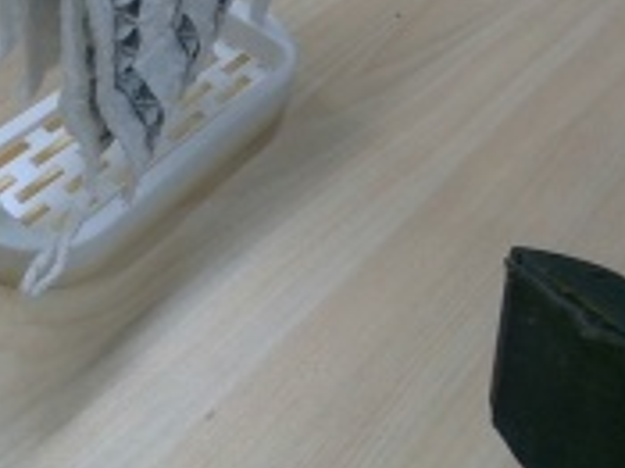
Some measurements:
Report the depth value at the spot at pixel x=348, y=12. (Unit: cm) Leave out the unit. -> 40.0
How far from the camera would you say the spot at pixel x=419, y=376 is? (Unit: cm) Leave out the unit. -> 28.2
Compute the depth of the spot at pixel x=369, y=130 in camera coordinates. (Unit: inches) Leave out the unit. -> 13.9
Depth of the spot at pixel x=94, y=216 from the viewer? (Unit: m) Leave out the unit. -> 0.255
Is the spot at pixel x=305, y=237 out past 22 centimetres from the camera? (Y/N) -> Y
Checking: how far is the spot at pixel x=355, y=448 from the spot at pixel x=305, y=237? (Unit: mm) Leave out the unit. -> 85
